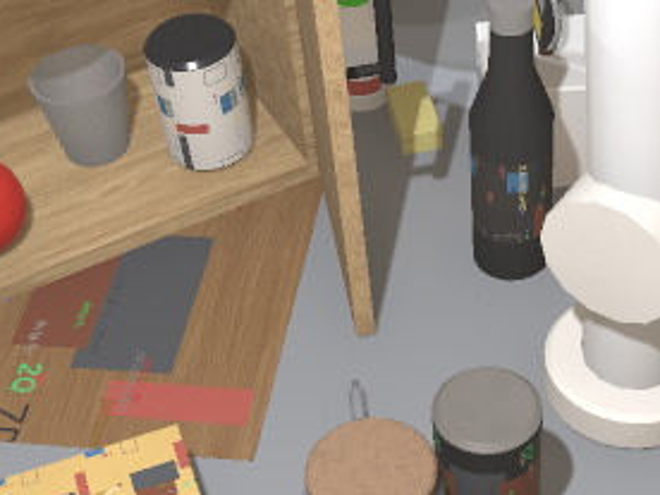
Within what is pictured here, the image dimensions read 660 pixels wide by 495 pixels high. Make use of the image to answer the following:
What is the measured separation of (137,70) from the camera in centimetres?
124.4

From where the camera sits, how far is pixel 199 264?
3.563ft

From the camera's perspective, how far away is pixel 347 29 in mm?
1148

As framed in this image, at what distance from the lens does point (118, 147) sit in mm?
1157

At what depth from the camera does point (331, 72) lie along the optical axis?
843 millimetres

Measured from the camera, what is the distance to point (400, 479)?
2.555 ft
